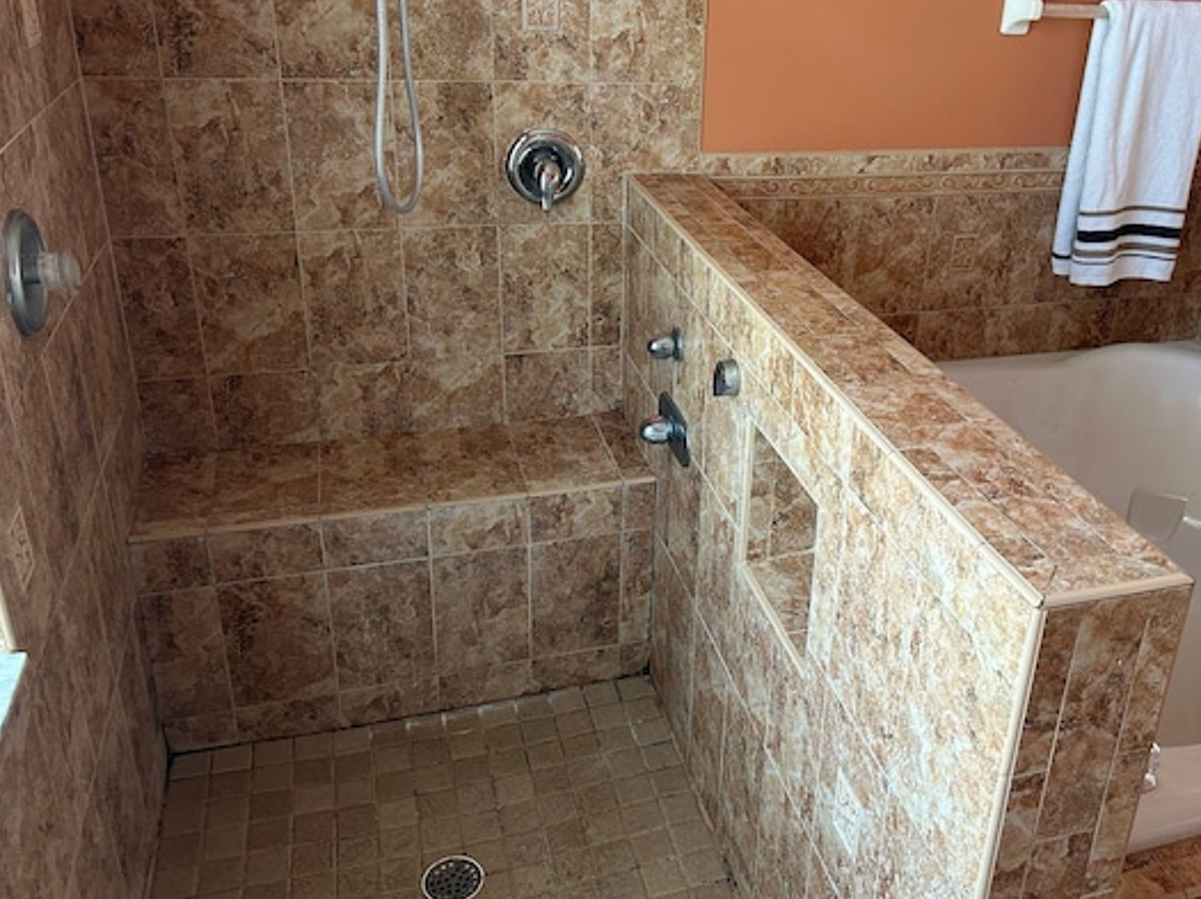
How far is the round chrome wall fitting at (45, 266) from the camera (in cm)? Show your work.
Edges: (24, 210), (25, 337)
Real size ~ 16.3 cm
Apparent size = sqrt((25 - 24)**2 + (337 - 210)**2) = 127 px
Focal length ~ 1120 px
Distance from the camera = focal length * real size / apparent size = 1120 * 16.3 / 127 = 143.7 cm
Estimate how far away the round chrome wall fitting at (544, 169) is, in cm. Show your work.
Edges: (544, 128), (544, 211)
Real size ~ 16.3 cm
Apparent size = 211 - 128 = 83 px
Distance from the camera = focal length * real size / apparent size = 1120 * 16.3 / 83 = 220.0 cm
